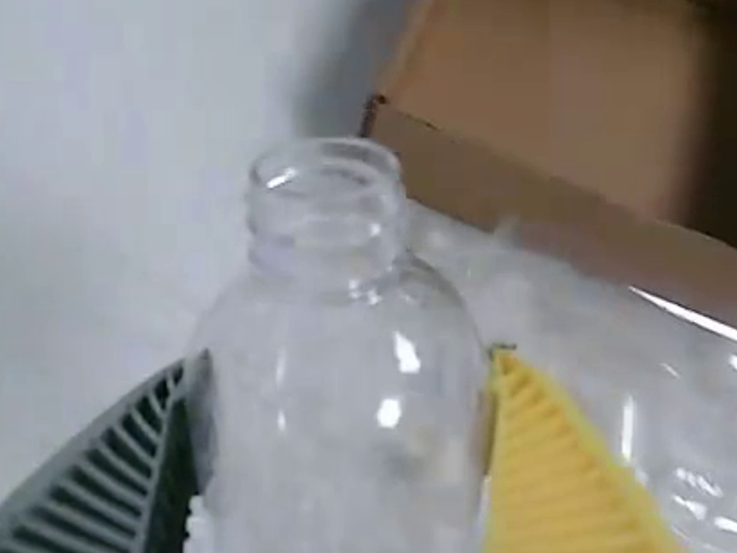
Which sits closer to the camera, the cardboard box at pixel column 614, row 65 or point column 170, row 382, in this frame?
point column 170, row 382
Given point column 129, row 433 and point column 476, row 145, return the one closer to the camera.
point column 129, row 433
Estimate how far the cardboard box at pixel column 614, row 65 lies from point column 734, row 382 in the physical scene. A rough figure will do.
14 centimetres
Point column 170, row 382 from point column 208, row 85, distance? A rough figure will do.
23 centimetres
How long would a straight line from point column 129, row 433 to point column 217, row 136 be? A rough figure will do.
22 centimetres
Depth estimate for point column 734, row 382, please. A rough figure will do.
30 centimetres
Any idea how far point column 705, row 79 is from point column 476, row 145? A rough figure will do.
14 centimetres
